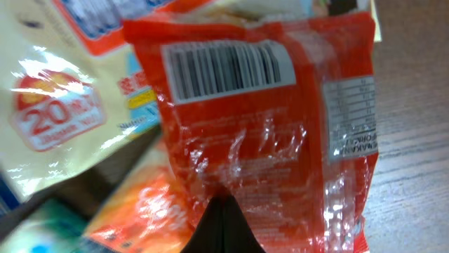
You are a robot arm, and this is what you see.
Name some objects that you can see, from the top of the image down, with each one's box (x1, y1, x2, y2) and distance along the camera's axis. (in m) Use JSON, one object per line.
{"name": "cream plastic packet", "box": [0, 0, 163, 213], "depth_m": 0.106}
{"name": "orange plastic packet", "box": [124, 13, 377, 253], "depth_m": 0.088}
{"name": "orange plastic packet", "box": [82, 141, 194, 253], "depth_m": 0.112}
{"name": "teal plastic packet", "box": [0, 200, 86, 253], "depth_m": 0.114}

